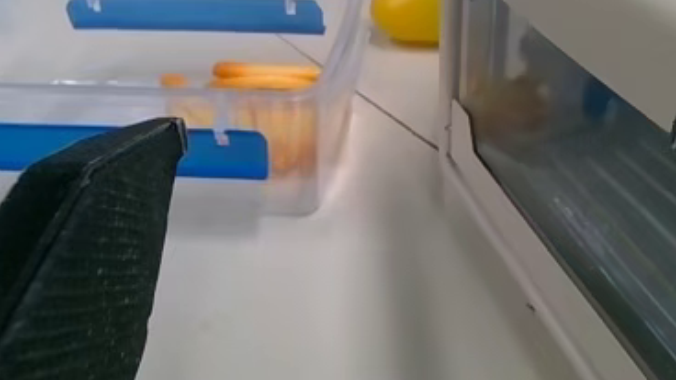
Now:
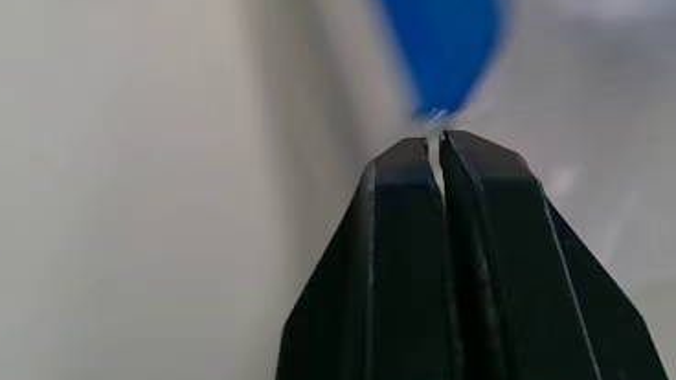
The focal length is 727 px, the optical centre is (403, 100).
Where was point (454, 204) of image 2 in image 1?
on the gripper
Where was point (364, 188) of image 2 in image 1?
on the gripper
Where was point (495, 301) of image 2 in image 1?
on the gripper
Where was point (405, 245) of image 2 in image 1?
on the gripper
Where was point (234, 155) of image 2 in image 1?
out of view
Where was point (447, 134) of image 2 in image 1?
on the gripper
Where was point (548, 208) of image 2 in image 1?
on the gripper
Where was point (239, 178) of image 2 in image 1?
out of view
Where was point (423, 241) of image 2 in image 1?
on the gripper
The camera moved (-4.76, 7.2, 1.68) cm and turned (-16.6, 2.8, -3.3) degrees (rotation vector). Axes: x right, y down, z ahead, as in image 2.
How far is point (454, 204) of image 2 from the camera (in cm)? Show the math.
Same point in image 1: it moves with the camera, so can't triangulate
Depth by eye ≈ 7.5 cm
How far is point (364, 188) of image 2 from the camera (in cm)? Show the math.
Same point in image 1: it moves with the camera, so can't triangulate
Depth by eye ≈ 7.7 cm
